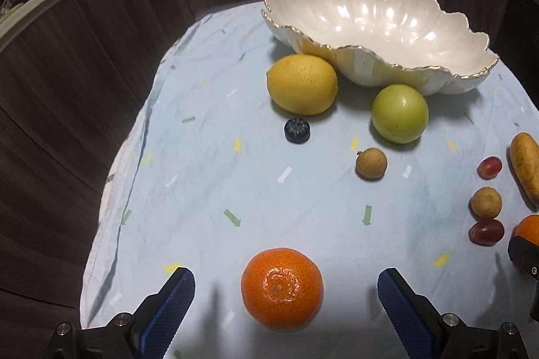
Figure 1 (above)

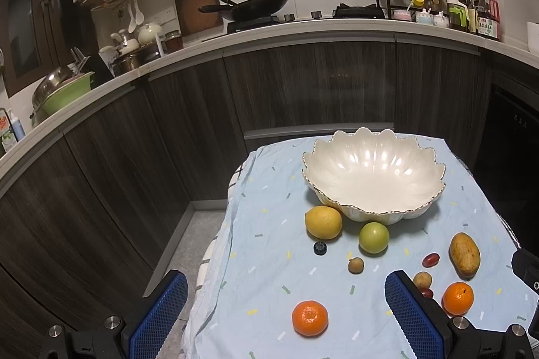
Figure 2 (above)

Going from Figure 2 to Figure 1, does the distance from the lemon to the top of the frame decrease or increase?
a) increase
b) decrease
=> b
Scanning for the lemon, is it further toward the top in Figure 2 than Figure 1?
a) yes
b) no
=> b
